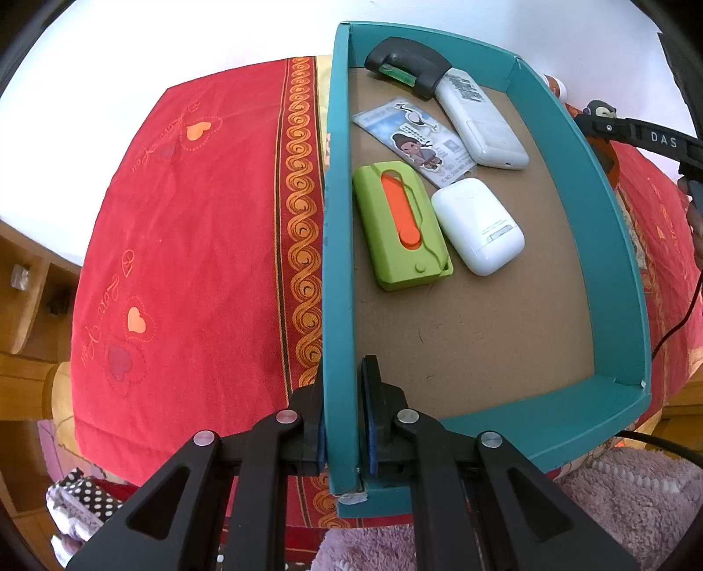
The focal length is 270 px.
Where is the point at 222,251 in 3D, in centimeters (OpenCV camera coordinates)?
(-7.6, -2.5, 14.4)

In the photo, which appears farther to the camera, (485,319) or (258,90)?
(258,90)

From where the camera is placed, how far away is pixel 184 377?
125 millimetres

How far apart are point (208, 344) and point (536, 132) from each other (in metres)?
0.30

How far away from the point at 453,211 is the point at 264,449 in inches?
5.30

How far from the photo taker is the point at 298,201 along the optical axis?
152mm

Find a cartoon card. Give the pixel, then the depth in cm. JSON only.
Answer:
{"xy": [413, 140], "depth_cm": 16.3}

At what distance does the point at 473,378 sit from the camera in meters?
0.13

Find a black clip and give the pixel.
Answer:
(406,63)

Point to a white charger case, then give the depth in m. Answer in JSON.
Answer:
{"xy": [478, 226], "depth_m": 0.127}

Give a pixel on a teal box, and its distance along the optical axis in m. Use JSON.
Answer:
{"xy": [338, 245], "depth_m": 0.090}

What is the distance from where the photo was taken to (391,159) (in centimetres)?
16.1

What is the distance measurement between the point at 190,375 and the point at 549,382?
0.693 feet

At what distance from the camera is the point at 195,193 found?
15.4 centimetres

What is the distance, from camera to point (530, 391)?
126 millimetres

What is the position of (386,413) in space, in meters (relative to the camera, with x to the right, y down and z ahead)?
(0.011, 0.038, 0.080)

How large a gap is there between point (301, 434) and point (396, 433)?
0.096ft

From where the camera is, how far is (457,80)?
0.17 m

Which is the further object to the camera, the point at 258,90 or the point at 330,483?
the point at 258,90

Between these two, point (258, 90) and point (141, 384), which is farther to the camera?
point (258, 90)

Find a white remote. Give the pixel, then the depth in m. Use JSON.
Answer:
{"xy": [481, 123], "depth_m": 0.153}

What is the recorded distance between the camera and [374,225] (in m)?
0.13
